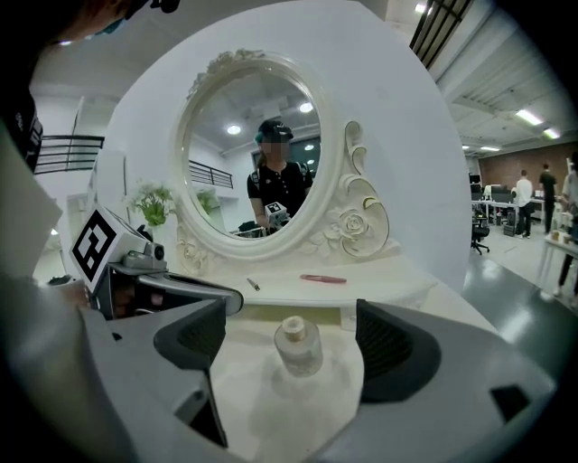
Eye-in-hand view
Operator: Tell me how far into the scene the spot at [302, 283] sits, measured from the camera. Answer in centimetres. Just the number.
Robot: 27.5
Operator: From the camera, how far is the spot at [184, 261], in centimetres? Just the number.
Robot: 39.8
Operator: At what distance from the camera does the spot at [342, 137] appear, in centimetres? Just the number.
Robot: 24.2
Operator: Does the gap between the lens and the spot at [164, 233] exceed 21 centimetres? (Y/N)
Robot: Y.
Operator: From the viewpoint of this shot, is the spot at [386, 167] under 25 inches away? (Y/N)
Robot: Y.
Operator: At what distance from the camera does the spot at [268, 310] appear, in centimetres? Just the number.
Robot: 32.8
